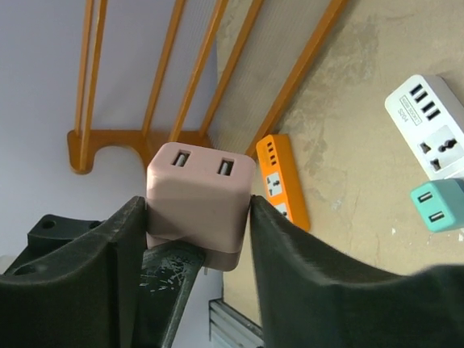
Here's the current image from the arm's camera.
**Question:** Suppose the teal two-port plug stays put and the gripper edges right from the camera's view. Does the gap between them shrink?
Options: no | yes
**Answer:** yes

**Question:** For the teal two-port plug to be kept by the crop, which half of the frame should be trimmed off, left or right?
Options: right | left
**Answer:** left

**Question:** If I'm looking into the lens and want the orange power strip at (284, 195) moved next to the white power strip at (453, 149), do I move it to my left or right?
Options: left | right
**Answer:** left

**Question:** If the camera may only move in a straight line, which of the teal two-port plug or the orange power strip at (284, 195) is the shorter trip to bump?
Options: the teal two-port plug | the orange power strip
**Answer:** the teal two-port plug

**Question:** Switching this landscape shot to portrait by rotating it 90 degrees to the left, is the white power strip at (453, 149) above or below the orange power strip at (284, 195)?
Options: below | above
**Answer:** above

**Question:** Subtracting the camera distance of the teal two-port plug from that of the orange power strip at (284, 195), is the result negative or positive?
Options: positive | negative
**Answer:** positive

